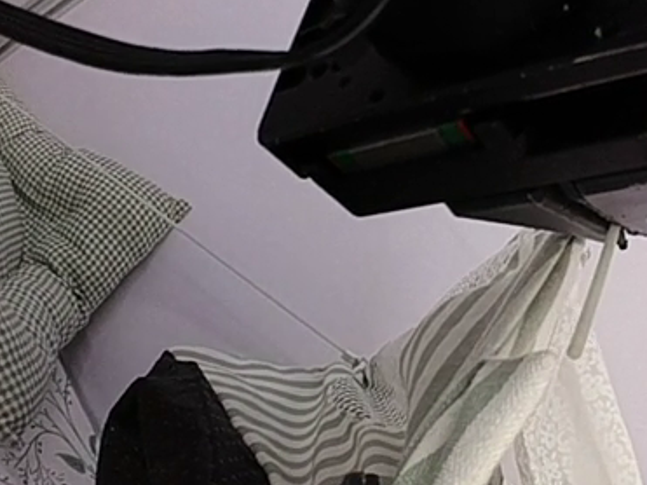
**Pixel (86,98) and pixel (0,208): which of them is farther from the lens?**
pixel (86,98)

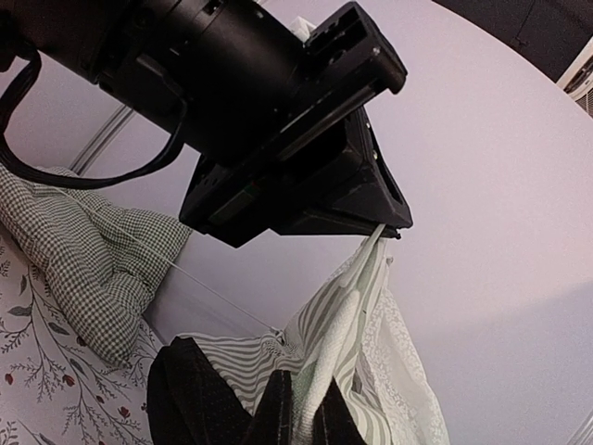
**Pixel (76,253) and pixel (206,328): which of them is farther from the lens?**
pixel (206,328)

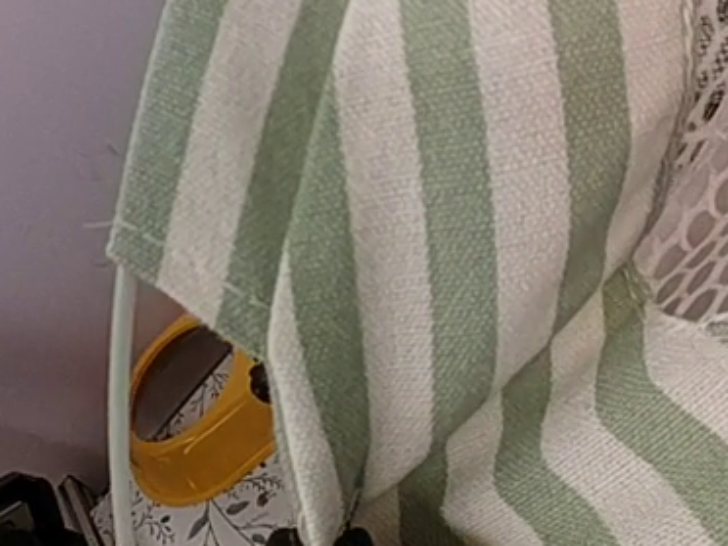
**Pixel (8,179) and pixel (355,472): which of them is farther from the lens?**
pixel (8,179)

